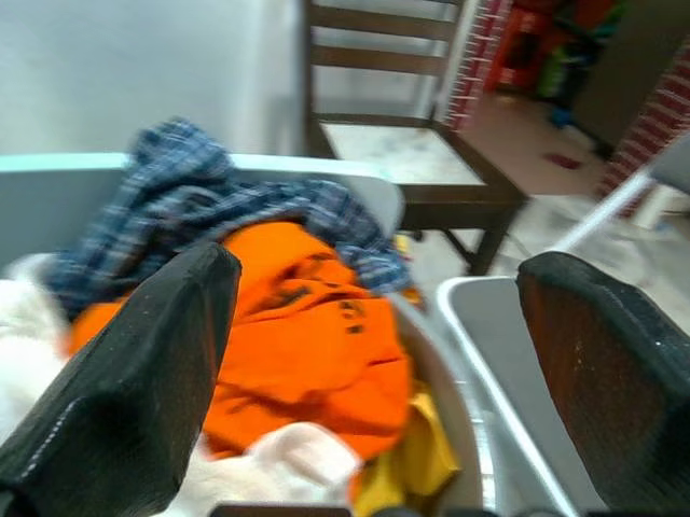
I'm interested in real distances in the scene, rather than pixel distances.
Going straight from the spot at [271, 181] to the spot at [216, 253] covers 29.4 centimeters.
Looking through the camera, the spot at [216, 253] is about 8.8 centimeters away.
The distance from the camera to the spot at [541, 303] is 9.2 centimeters.
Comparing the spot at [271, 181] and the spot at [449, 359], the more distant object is the spot at [271, 181].
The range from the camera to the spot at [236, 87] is 102.8 centimeters.
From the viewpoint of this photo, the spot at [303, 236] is 29.3 centimeters away.
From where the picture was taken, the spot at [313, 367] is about 23.0 centimeters away.
